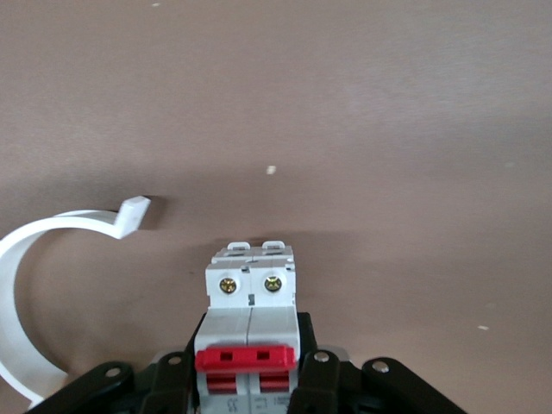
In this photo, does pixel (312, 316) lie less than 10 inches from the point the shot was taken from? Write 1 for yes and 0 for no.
1

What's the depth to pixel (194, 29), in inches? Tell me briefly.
Around 6.8 inches.

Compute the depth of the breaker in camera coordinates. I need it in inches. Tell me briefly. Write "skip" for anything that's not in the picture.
Approximately 4.6 inches.

